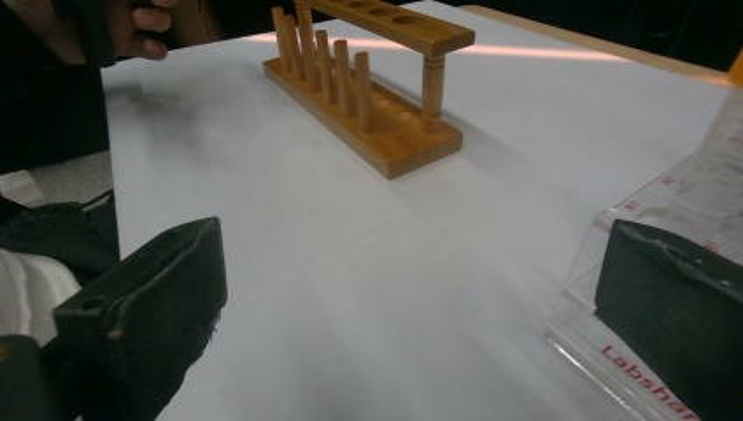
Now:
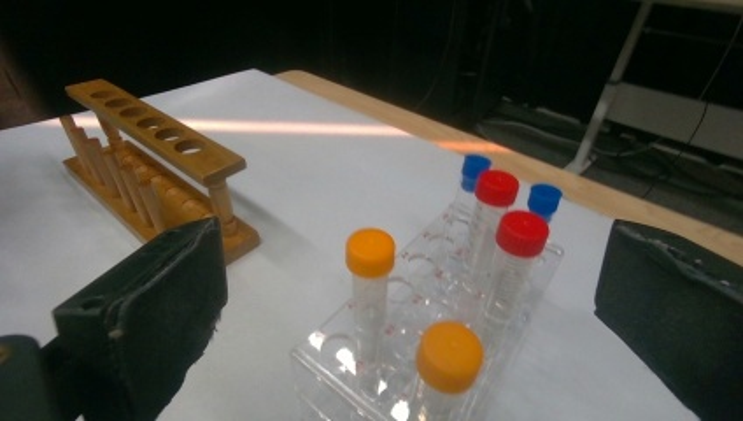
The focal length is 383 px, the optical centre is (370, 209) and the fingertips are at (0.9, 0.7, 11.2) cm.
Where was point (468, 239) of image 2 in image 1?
out of view
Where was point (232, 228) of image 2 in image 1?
[437, 124]
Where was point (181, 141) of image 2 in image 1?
[397, 17]
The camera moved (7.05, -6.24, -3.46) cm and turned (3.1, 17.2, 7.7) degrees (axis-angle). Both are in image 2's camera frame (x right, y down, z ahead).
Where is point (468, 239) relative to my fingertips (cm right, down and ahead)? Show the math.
Match in image 1: out of view, so can't triangulate
Estimated depth ~ 22.3 cm
Right of the camera = (x - centre x) * depth / focal length = (468 - 370) * 22.3 / 383 = 5.7 cm
Down from the camera = (y - centre y) * depth / focal length = (239 - 209) * 22.3 / 383 = 1.7 cm
Offset = (right, down, depth) - fingertips = (5.7, 1.7, 22.3) - (0.9, 0.7, 11.2) = (4.8, 1.0, 11.1) cm
Between the fingers? no
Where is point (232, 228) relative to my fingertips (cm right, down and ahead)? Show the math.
Match in image 1: (437, 124)
Lens distortion: small
Corrected for the turn = (437, 124) rotated by (-3.1, -17.2, -7.7) degrees = (311, 145)
Shift in y = 145 - 228 = -83 px
Pixels from centre = 145 - 209 = -64 px
Depth = (focal length * move down - pixels from centre * move ahead) / shift = (383 * (-6.24) - (-64) * (-3.46)) / (-83) = (-2389.92 - 221.44) / (-83) = -2611.36 / (-83) = 31.5 cm
Right of the camera = (x - centre x) * depth / focal length = (232 - 370) * 31.5 / 383 = -11.3 cm
Down from the camera = (y - centre y) * depth / focal length = (228 - 209) * 31.5 / 383 = 1.6 cm
Offset = (right, down, depth) - fingertips = (-11.3, 1.6, 31.5) - (0.9, 0.7, 11.2) = (-12.2, 0.9, 20.3) cm
Between the fingers? no
